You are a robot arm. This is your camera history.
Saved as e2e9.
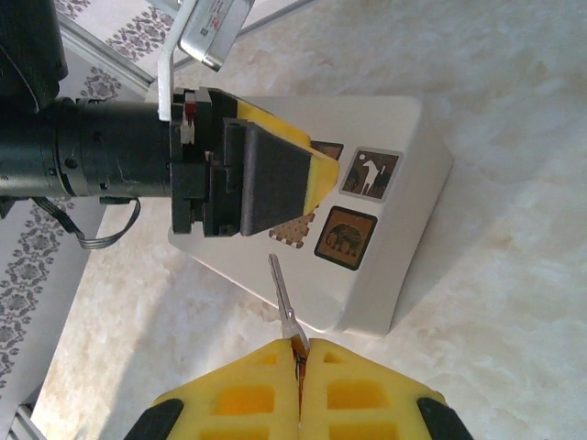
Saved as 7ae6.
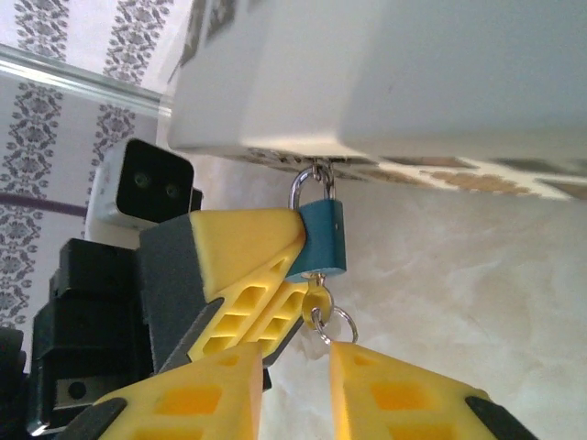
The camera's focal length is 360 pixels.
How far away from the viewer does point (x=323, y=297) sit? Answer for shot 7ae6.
About 4.6 in from the camera.

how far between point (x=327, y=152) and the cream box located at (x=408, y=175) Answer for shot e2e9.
Roughly 2.7 in in a straight line.

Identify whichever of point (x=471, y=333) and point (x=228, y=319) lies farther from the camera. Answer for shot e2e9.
That's point (x=228, y=319).

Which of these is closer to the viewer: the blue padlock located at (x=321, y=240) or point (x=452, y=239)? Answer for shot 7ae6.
The closer one is the blue padlock located at (x=321, y=240).

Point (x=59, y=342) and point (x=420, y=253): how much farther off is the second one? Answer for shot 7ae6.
Around 1.4 in, I think.

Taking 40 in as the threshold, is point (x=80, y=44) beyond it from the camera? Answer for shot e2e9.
no

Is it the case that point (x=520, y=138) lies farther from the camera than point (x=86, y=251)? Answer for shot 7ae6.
no

